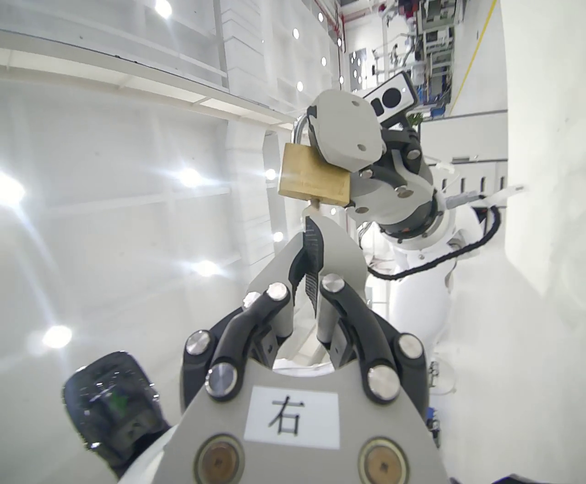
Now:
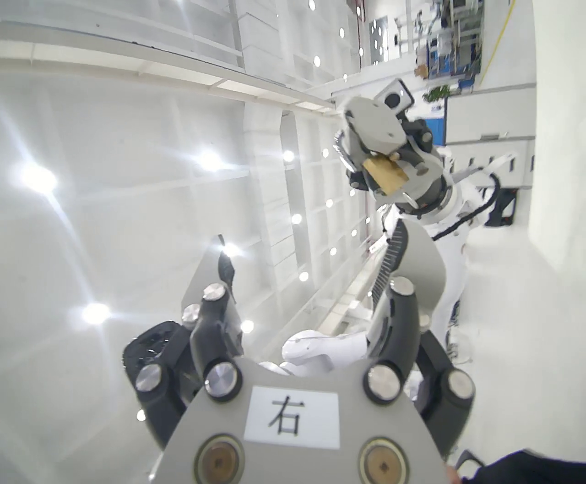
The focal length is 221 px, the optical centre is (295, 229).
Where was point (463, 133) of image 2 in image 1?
[436, 155]
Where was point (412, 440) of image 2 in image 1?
on the gripper
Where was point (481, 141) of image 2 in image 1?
[452, 163]
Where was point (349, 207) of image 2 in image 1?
hidden
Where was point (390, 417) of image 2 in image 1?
on the gripper
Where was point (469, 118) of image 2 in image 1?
[441, 142]
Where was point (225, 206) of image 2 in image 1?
[204, 223]
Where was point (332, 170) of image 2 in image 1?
hidden
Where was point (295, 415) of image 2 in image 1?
on the gripper
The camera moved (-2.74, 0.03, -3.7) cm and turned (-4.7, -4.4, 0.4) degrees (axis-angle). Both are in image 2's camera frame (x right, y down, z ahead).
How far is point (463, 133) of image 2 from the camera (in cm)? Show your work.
Match in image 1: (436, 155)
Lens distortion: small
Corrected for the turn = (436, 155) rotated by (4.7, 4.4, -0.4) degrees = (466, 128)
Disparity in y = 128 - 133 = -5 px, too small to triangulate
Depth by eye ≈ 219.9 cm
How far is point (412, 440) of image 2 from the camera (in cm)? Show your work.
Match in image 1: it moves with the camera, so can't triangulate
Depth by eye ≈ 5.0 cm
